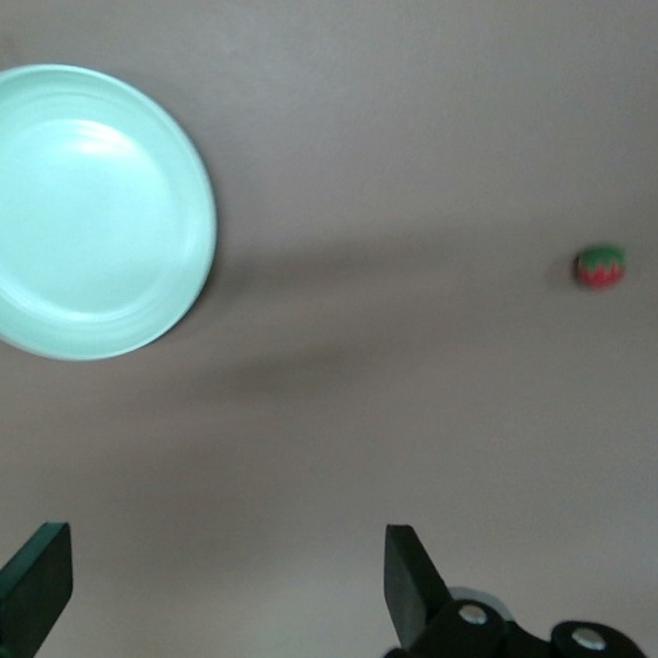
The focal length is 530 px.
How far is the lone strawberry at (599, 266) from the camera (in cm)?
39.8
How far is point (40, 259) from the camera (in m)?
0.39
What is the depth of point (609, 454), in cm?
44.5
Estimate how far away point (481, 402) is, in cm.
43.1
